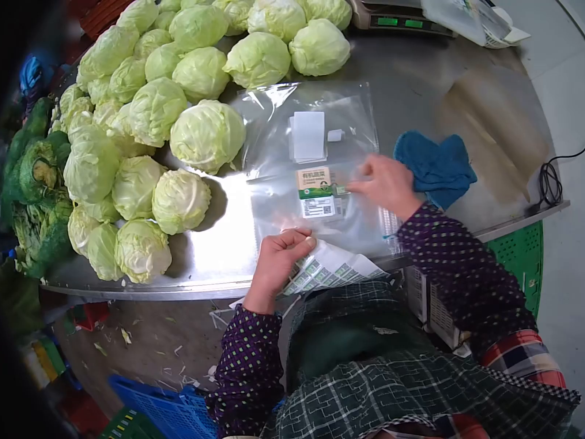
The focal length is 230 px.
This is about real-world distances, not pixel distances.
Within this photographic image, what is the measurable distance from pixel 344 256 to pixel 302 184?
0.146 metres

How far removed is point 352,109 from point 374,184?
18.6cm

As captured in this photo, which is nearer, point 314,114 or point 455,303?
point 455,303

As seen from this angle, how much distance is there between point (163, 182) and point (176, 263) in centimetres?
19.3

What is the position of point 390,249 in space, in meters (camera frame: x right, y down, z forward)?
(0.189, 0.061, 0.404)

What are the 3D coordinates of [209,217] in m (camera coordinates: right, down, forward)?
(-0.178, -0.002, 0.455)

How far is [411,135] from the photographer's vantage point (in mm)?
411

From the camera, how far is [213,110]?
32.0 cm

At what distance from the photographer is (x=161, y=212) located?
0.347 meters

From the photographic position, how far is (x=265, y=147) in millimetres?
422

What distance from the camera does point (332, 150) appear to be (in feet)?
1.633

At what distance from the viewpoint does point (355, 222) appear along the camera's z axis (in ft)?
1.317

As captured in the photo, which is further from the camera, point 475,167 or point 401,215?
point 475,167

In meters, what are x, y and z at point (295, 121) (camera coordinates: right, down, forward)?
(0.000, -0.174, 0.376)

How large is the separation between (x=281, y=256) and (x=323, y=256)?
7.2 cm

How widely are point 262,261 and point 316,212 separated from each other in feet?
0.451

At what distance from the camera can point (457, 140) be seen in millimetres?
389

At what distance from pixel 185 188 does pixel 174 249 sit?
169mm

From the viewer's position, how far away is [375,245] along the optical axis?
40.1 centimetres

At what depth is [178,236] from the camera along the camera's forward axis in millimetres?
447
